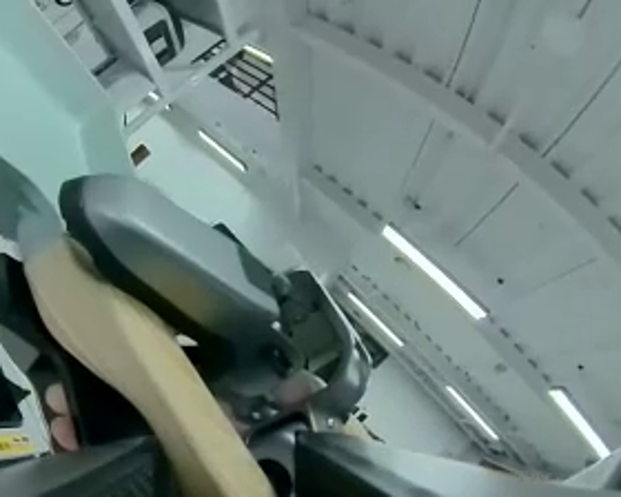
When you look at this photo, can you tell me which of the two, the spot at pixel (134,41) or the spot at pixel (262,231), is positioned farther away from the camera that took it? spot at pixel (262,231)
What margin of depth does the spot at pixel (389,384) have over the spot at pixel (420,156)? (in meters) 1.98
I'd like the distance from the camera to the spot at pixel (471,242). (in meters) 3.01
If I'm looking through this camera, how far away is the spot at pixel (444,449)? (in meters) 4.48
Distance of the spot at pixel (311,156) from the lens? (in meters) 4.11
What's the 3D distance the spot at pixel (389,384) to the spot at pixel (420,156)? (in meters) 3.37
